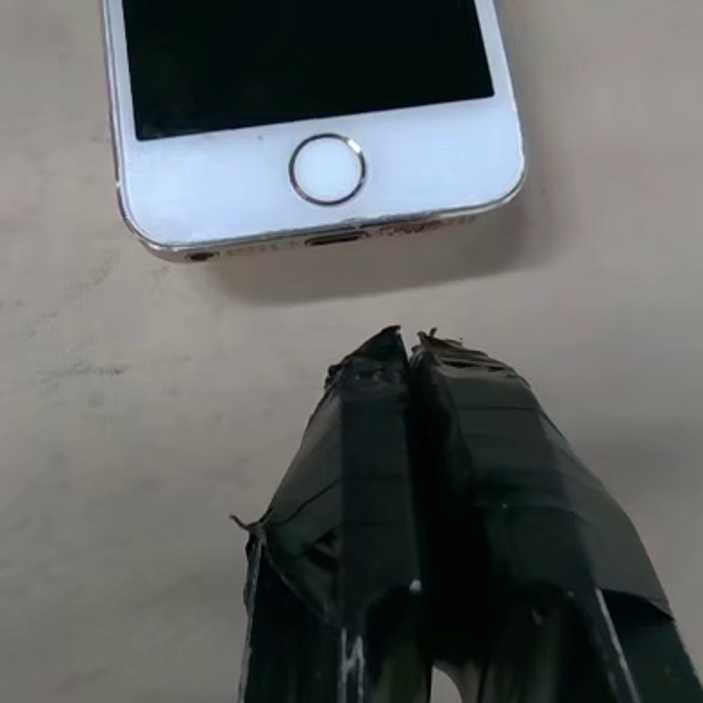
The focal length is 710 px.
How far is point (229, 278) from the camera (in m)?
0.113
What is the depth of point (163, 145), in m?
0.107
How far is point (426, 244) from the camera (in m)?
0.114
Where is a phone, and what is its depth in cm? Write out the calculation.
Pixel: (312, 86)
Edge pixels: (109, 74), (501, 40)
Span in the image = √((501 − 109)² + (74 − 40)²) = 393 px
Actual span ≈ 6.2 cm
Distance = focal length × actual span ÷ span in the image = 710 × 6.2 ÷ 393 = 11.2 cm
